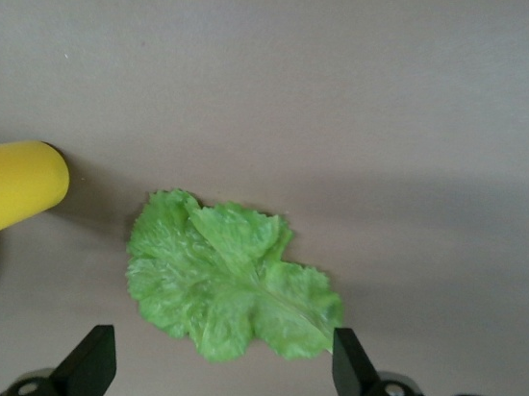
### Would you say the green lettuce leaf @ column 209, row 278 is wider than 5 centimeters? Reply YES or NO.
YES

